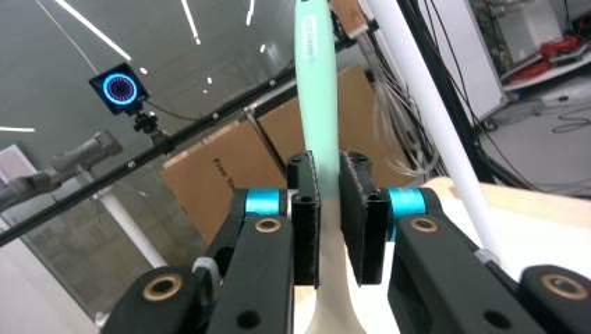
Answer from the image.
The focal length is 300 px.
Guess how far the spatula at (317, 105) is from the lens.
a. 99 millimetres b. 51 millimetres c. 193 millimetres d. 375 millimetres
a. 99 millimetres

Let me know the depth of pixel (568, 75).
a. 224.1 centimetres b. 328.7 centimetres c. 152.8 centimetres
a. 224.1 centimetres

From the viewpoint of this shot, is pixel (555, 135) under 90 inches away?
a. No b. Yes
b. Yes

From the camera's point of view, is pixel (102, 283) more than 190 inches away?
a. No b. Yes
a. No

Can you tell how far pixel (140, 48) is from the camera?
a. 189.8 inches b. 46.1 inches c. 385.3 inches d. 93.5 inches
d. 93.5 inches

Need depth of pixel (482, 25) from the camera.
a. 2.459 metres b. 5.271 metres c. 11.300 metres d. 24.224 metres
a. 2.459 metres

